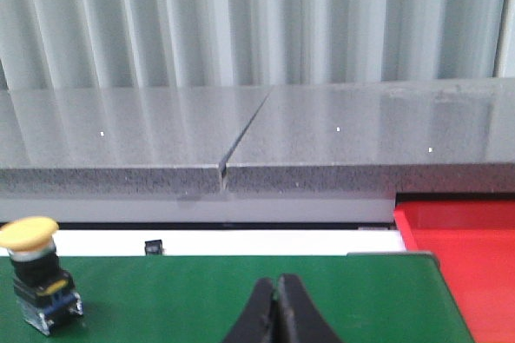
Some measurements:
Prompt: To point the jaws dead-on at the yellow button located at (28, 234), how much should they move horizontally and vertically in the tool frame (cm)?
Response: 16.3 centimetres left, 5.1 centimetres down

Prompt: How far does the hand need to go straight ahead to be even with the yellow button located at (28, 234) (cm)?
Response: 15.1 centimetres

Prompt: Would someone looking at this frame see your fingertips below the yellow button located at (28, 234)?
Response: yes

